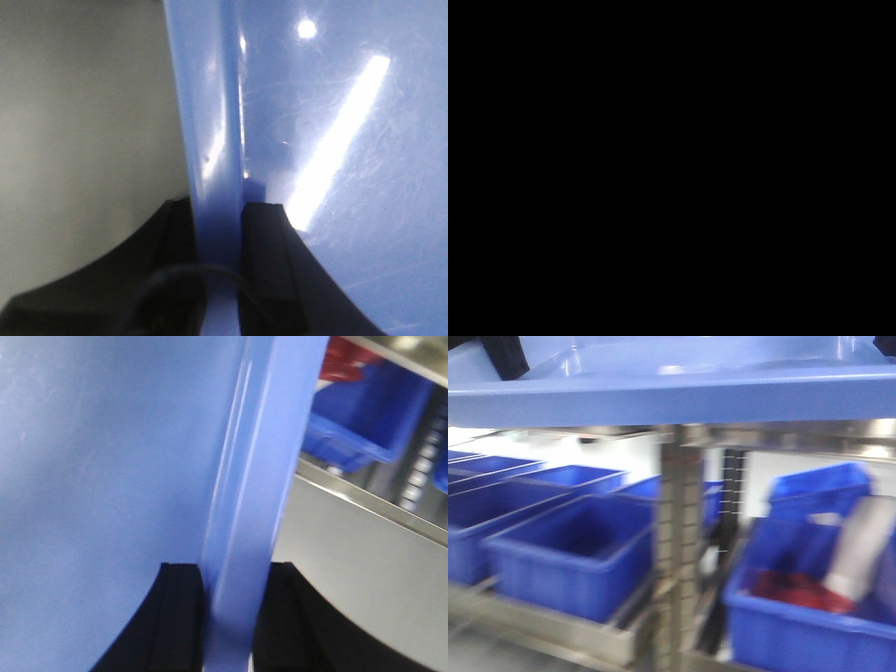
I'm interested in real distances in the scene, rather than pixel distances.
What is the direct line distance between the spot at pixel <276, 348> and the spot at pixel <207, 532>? 93 mm
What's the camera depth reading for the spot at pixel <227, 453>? 160 mm
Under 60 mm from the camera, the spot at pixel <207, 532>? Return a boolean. False
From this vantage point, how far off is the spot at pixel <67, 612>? 163 mm
